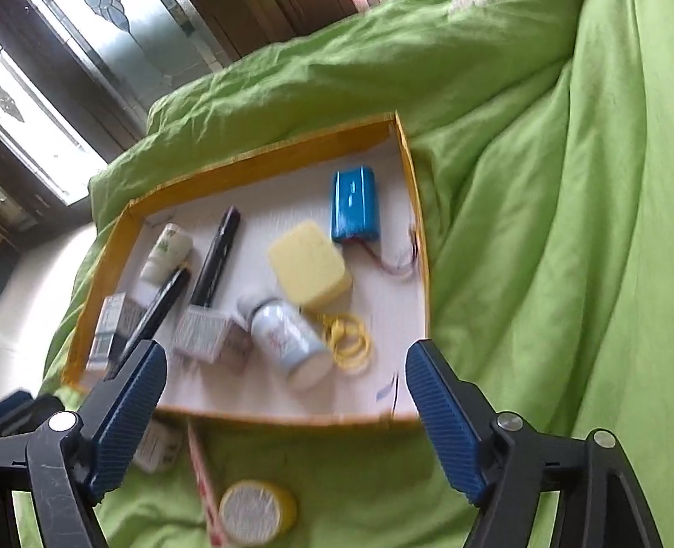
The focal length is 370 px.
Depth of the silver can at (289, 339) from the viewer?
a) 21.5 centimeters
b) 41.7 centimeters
a)
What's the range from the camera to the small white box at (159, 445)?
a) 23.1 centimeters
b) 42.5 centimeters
a)
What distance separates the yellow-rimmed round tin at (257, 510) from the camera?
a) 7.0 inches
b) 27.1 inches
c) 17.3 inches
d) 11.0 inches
a)
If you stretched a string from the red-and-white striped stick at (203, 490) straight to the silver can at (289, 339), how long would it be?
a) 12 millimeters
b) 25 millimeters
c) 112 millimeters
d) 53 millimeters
c)
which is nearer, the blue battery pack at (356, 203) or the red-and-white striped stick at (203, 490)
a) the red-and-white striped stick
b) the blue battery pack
a)
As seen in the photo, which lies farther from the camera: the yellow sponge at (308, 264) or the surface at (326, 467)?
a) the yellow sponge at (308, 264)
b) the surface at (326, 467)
a)
